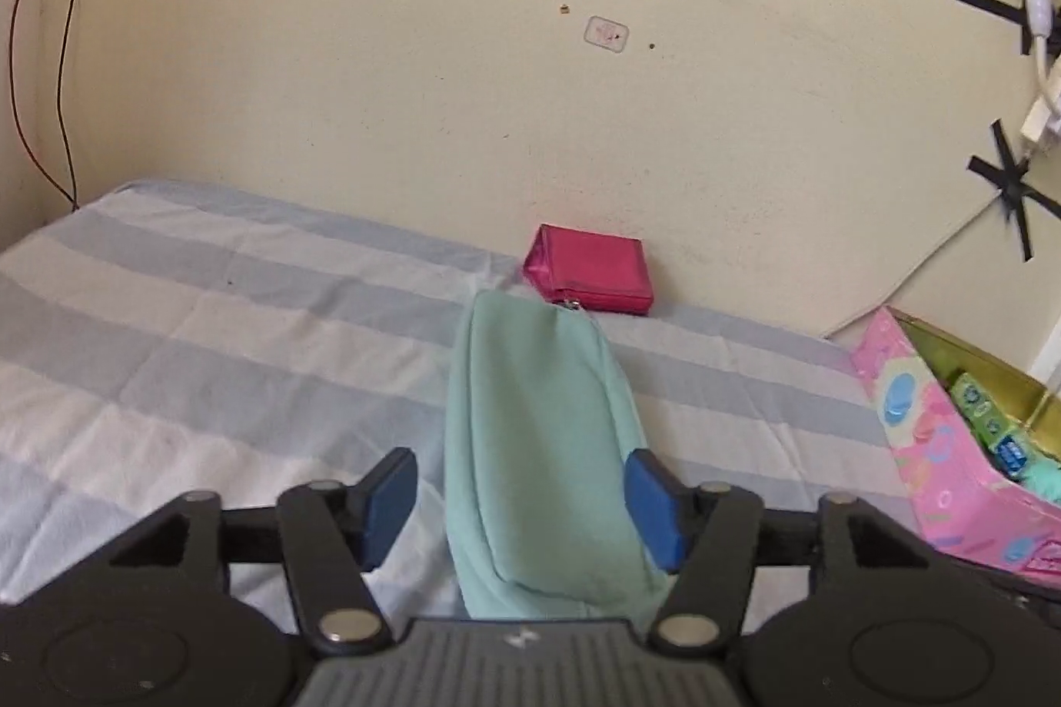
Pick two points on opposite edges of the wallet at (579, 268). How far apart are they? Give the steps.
Actual span ≈ 10.8 cm
Opposite edges: (525, 260), (651, 280)
Span in the image = sqrt((651 - 525)^2 + (280 - 260)^2) = 128 px
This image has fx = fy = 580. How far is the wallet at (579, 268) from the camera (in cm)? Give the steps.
Depth = focal length * actual span / span in the image = 580 * 10.8 / 128 = 48.9 cm
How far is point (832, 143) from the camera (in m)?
0.457
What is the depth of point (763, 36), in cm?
41.1
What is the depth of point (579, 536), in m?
0.238
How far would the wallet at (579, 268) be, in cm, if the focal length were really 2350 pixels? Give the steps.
Depth = focal length * actual span / span in the image = 2350 * 10.8 / 128 = 198.3 cm
